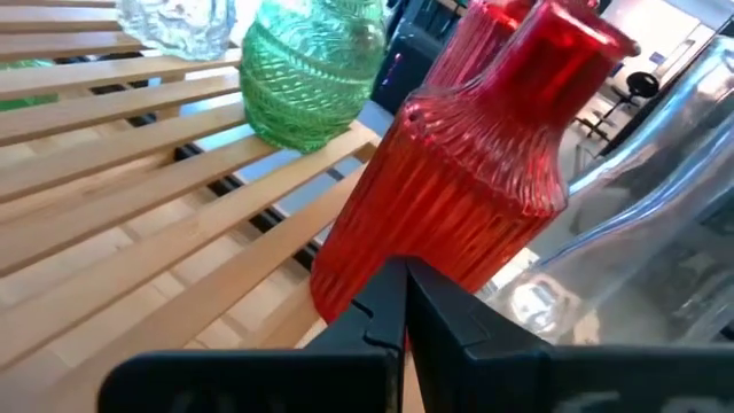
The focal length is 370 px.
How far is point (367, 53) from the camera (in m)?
0.185
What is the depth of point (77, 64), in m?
0.185
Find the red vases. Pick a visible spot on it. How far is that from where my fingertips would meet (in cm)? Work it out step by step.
Where the fingertips would meet: at (410, 270), depth: about 10.9 cm
Red vases: at (459, 195), depth: about 10.7 cm
Forward = object depth - fingertip depth = 10.7 - 10.9 = -0.2 cm
Right of the fingertips: about 1.4 cm
Down from the fingertips: about -2.2 cm
Distance = sqrt(forward^2 + right^2 + down^2) = sqrt((-0.2)^2 + 1.4^2 + (-2.2)^2) = 2.6 cm
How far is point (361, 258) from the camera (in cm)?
13.6
